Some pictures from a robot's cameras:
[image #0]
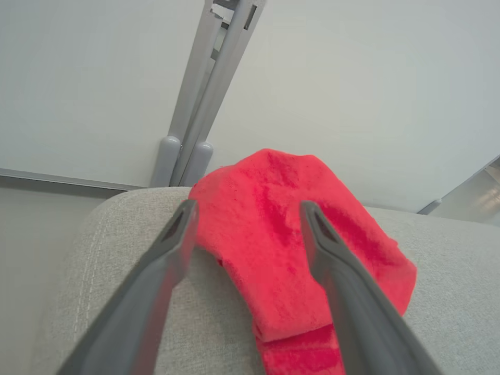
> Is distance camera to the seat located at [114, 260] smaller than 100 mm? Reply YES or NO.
NO
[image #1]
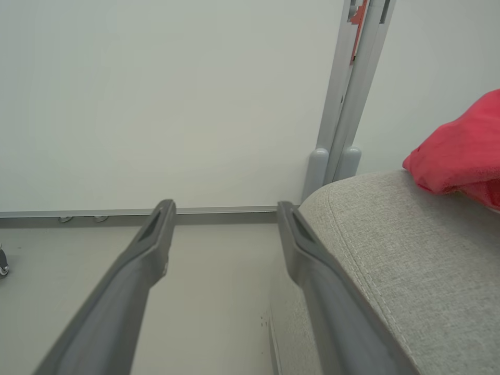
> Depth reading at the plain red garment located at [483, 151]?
181 mm
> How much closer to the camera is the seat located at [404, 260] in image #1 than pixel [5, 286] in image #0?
173 mm
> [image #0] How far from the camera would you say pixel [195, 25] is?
364 mm
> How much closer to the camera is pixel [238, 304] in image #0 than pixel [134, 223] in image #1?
460 mm
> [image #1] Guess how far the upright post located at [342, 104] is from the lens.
501 mm
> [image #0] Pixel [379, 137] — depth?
592 mm
